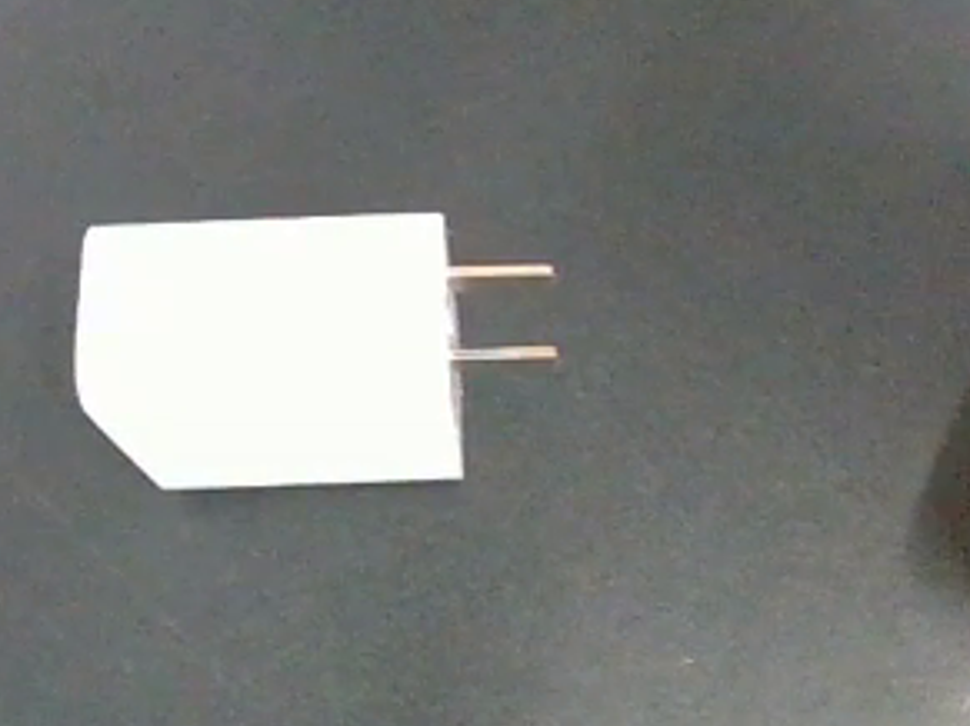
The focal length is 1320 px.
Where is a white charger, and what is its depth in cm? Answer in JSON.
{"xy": [278, 351], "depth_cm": 17.8}
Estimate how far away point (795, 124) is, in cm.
23.9
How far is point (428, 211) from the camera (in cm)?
23.6
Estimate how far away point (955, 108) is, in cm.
23.9
